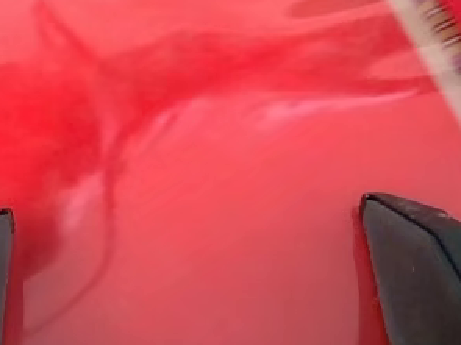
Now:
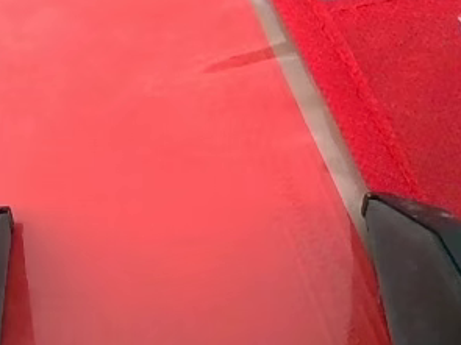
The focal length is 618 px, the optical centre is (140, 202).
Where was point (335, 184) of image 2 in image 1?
[450, 113]
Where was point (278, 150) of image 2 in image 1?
[394, 79]
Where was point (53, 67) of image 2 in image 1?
out of view
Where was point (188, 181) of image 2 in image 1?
[305, 106]
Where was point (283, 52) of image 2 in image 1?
out of view
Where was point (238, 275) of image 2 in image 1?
[354, 194]
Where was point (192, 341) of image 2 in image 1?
[310, 251]
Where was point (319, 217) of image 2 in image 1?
[434, 143]
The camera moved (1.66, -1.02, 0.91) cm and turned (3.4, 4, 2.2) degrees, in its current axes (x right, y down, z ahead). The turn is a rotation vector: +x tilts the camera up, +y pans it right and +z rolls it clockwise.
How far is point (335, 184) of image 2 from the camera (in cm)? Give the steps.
Same point in image 1: (450, 113)
Lens distortion: small
Corrected for the turn = (450, 113) rotated by (-3.4, -4, -2.2) degrees = (393, 142)
Parallax in x = 393 - 335 = 58 px
Pixels from centre = 393 - 140 = 253 px
Depth = (focal length · move right - pixels from centre · move ahead) / parallax = (618 · 1.66 - 253 · 0.91) / 58 = (1025.88 - 230.23) / 58 = 795.65 / 58 = 13.7 cm
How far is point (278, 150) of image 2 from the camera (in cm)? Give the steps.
Same point in image 1: (394, 79)
Lens distortion: small
Corrected for the turn = (394, 79) rotated by (-3.4, -4, -2.2) degrees = (339, 111)
Parallax in x = 339 - 278 = 61 px
Pixels from centre = 339 - 140 = 199 px
Depth = (focal length · move right - pixels from centre · move ahead) / parallax = (618 · 1.66 - 199 · 0.91) / 61 = (1025.88 - 181.09) / 61 = 844.79 / 61 = 13.8 cm
